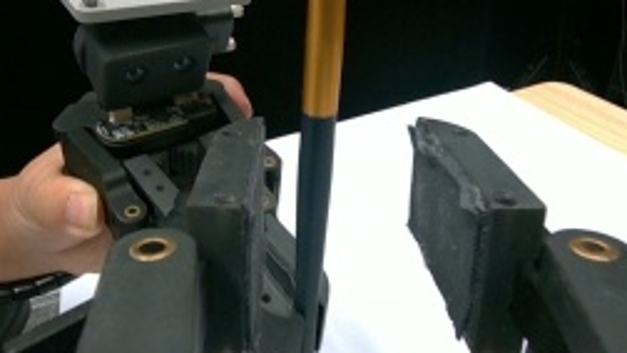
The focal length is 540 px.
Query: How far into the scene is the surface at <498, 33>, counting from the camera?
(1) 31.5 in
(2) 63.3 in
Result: (2) 63.3 in
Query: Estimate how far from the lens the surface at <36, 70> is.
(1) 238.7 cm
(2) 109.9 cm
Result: (2) 109.9 cm
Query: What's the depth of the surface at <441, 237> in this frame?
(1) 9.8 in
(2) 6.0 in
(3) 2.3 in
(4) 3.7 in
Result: (4) 3.7 in
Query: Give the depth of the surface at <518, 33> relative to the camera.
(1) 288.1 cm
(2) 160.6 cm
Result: (2) 160.6 cm
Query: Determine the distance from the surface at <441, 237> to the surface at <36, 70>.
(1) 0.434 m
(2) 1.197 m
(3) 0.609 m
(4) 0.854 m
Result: (2) 1.197 m
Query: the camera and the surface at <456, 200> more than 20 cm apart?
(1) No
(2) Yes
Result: (1) No
